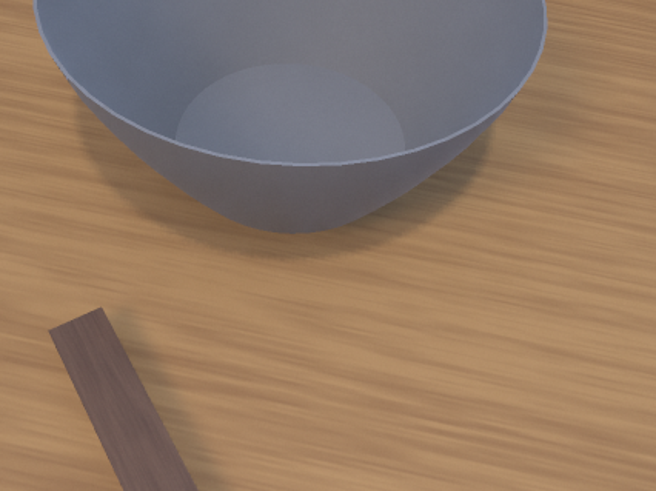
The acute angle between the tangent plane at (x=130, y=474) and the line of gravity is 90°.
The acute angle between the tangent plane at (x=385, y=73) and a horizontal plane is 59°.
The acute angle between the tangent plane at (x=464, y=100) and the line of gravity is 27°.
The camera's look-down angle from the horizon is 54°.
